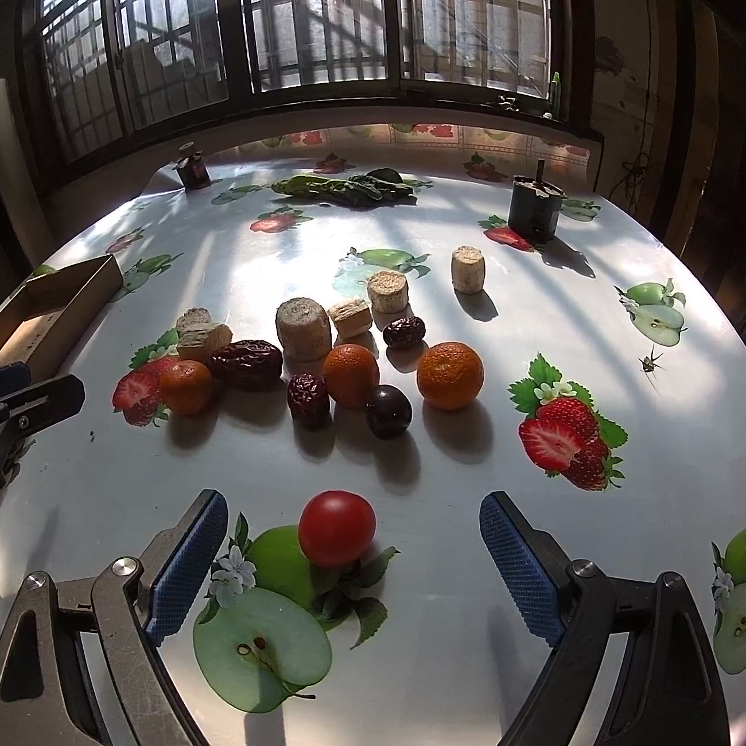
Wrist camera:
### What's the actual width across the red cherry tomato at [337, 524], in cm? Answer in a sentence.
Width-wise, the red cherry tomato at [337, 524] comes in at 3 cm.

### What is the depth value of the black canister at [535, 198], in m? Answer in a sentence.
The depth of the black canister at [535, 198] is 0.29 m.

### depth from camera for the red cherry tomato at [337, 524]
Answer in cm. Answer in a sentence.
From the viewpoint of this photo, the red cherry tomato at [337, 524] is 12 cm away.

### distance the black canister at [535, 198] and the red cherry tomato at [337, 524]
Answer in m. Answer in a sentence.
The straight-line distance between the black canister at [535, 198] and the red cherry tomato at [337, 524] is 0.36 m.

